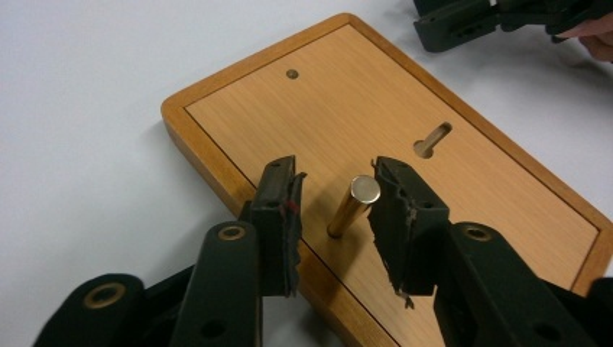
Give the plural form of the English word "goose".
The plural of "goose" is "geese".

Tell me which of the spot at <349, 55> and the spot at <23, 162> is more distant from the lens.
The farther one is the spot at <349, 55>.

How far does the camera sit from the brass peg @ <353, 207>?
Maybe 8.6 centimeters.

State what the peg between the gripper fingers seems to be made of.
The peg seems to be made of a shiny, brass-coloured metal.

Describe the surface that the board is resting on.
The board is resting on a plain, pale whitish surface.

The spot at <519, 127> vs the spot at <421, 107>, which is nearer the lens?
The nearer one is the spot at <421, 107>.

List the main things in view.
Wooden board, metal peg, black gripper fingers, part of a hand

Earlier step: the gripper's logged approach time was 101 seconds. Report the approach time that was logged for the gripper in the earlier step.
The logged approach time was 101 seconds.

